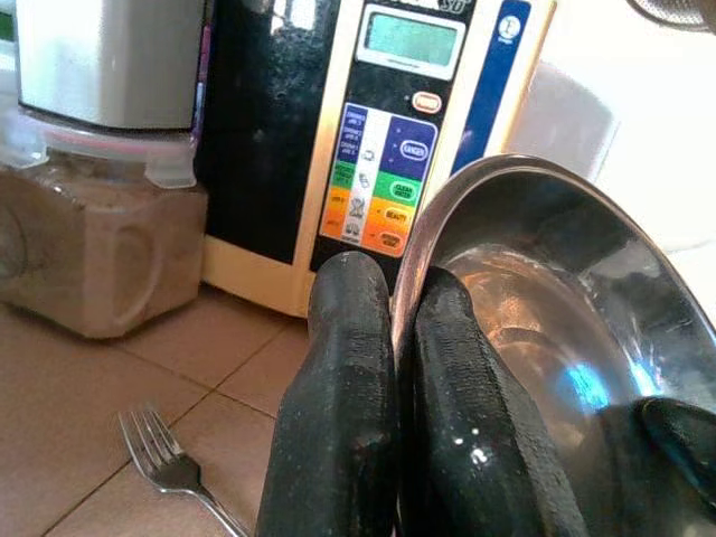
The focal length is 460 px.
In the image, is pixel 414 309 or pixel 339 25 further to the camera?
pixel 339 25

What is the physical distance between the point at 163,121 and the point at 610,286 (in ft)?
0.994

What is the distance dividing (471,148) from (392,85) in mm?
70

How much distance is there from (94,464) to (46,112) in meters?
0.219

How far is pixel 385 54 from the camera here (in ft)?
1.003

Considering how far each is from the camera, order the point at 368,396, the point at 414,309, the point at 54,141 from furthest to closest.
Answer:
the point at 54,141 > the point at 414,309 > the point at 368,396

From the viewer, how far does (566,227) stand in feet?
0.584

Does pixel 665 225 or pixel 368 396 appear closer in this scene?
pixel 368 396

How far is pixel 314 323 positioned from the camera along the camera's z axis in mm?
80

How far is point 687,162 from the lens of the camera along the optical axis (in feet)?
1.405

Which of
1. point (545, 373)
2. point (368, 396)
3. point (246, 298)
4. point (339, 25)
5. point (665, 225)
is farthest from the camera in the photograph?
point (665, 225)

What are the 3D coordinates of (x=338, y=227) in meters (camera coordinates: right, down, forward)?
(-0.018, -0.030, 0.347)

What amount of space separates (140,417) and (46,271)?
0.119 meters

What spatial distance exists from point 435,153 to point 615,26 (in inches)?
10.00

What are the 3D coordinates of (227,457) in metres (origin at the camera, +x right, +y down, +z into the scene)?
(-0.079, 0.111, 0.262)

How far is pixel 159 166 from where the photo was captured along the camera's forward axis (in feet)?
0.982

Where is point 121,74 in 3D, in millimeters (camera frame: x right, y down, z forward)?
(-152, -121, 282)

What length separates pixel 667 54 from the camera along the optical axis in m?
0.412

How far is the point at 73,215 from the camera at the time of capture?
276 mm

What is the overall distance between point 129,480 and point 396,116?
0.272m

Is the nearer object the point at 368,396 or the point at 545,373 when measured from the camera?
the point at 368,396

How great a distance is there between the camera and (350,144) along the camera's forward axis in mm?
328

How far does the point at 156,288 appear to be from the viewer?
327mm
